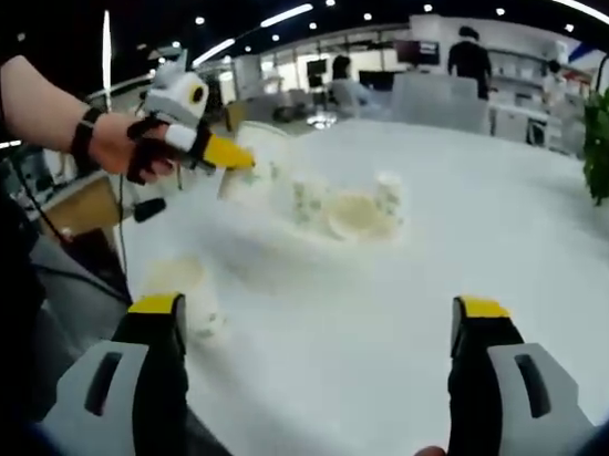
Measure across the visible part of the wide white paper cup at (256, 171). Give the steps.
Real span ≈ 8.0 cm
Opposite edges: (247, 204), (271, 126)
Span in the image = √((271 − 247)² + (204 − 126)²) = 82 px
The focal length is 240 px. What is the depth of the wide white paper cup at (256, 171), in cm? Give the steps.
Depth = focal length × real span ÷ span in the image = 240 × 8.0 ÷ 82 = 23.4 cm
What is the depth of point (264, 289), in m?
0.271
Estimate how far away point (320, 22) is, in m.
4.562
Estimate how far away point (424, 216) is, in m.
0.372
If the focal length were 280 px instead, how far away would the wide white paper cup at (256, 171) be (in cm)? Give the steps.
Depth = focal length × real span ÷ span in the image = 280 × 8.0 ÷ 82 = 27.3 cm
